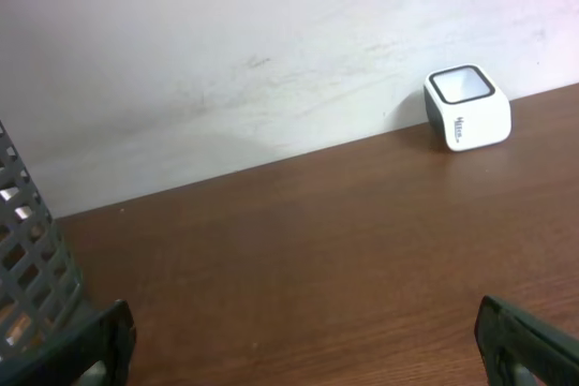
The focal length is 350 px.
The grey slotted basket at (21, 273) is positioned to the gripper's left.
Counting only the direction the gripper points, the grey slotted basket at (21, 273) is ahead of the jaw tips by 173 mm.
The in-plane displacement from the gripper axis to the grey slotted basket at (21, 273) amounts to 254 mm to the left and 127 mm down.
